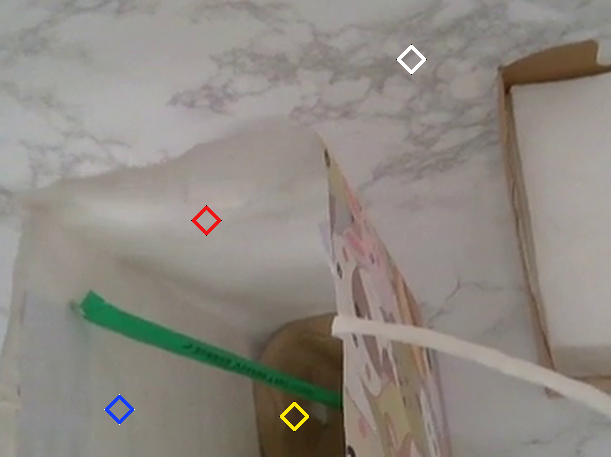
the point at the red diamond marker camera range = 24 centimetres
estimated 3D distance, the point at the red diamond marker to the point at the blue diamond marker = 9 centimetres
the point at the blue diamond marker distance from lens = 26 centimetres
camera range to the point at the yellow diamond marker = 41 centimetres
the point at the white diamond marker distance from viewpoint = 52 centimetres
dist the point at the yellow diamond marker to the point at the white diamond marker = 28 centimetres
